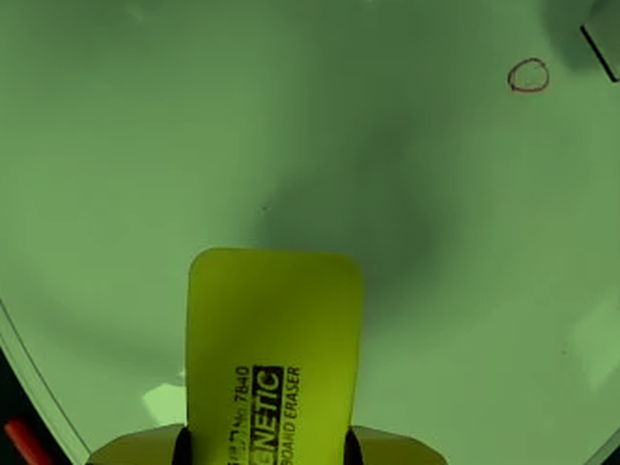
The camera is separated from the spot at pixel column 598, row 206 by 8.2 inches.
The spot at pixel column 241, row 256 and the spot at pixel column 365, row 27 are 6.6 inches apart.
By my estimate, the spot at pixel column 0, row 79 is 7.2 inches from the camera.
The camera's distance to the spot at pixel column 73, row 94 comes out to 7.4 inches.
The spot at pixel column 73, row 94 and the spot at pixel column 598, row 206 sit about 13.0 inches from each other.
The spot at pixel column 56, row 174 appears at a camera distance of 7.2 inches.
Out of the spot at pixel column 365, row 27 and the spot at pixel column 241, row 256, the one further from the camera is the spot at pixel column 365, row 27.
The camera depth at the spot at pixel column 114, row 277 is 7.2 inches.
